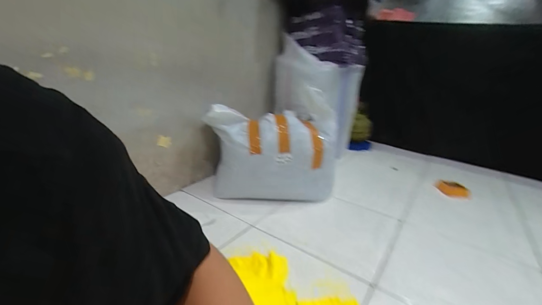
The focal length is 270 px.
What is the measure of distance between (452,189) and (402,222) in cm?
45.1

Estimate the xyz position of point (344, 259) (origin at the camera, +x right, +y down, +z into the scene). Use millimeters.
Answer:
(213, 310, 786)

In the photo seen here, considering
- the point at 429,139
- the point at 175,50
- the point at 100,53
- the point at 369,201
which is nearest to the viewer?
the point at 100,53

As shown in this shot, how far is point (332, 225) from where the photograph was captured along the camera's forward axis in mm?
927

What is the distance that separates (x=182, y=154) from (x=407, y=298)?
33.61 inches

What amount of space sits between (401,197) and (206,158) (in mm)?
855

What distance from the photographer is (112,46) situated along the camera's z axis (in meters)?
0.62

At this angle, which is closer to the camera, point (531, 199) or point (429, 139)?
point (531, 199)

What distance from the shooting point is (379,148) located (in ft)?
6.08

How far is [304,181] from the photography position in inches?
40.74

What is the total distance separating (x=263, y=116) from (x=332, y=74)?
0.55 meters

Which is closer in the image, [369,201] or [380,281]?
[380,281]

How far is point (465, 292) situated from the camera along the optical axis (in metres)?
0.69

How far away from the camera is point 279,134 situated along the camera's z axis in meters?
0.98

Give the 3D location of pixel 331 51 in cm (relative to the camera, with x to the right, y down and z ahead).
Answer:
(28.9, -48.2, 129.6)

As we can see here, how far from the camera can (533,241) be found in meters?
0.95

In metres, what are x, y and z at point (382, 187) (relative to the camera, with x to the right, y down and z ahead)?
(0.523, 0.164, 1.274)

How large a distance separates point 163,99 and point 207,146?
0.908ft

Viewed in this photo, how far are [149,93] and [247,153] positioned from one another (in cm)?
37.1

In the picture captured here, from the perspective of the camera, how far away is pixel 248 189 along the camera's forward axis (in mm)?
1019

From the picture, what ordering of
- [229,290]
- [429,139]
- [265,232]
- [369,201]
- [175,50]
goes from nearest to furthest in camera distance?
[229,290], [265,232], [175,50], [369,201], [429,139]

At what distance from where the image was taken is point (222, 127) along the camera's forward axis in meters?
0.97

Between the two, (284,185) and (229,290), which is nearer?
(229,290)
